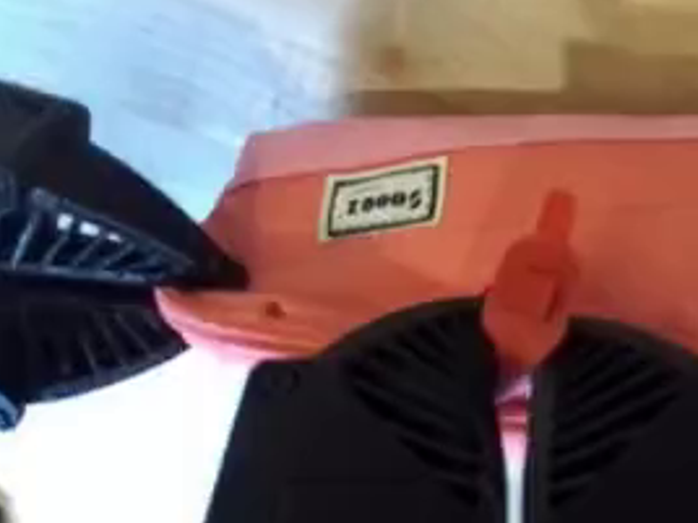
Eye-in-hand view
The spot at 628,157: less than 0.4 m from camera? Yes.
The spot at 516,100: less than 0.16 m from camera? No.
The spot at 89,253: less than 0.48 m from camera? Yes.
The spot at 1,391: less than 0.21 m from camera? No.
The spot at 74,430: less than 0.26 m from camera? No.
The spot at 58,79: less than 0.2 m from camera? No.
